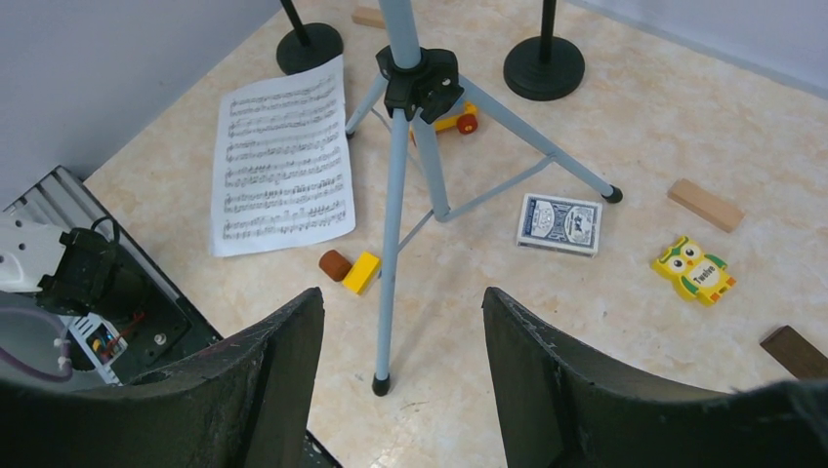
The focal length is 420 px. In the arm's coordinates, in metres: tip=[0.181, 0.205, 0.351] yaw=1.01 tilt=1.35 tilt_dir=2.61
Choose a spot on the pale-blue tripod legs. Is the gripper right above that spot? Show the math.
Pale-blue tripod legs: at (395, 195)
Going straight down, the gripper lands at: (456, 400)
Error right in the image ≈ -0.030 m
Error up in the image ≈ 0.132 m
Image right, in the arm's axes = (cos(yaw), sin(yaw)) = (cos(1.01), sin(1.01)) = (0.532, 0.847)
Image up, in the arm's axes = (-sin(yaw), cos(yaw)) = (-0.847, 0.532)
Move = error right × image right + error up × image up = -0.030 × (0.532, 0.847) + 0.132 × (-0.847, 0.532) = (-0.128, 0.045) m
Target = tip + move = (0.181, 0.205) + (-0.128, 0.045) = (0.053, 0.250) m
Length of the move = √((-0.128)² + 0.045²) = 0.136 m
Lined up (within 0.02 m)? 0.136 ≥ 0.02, so no
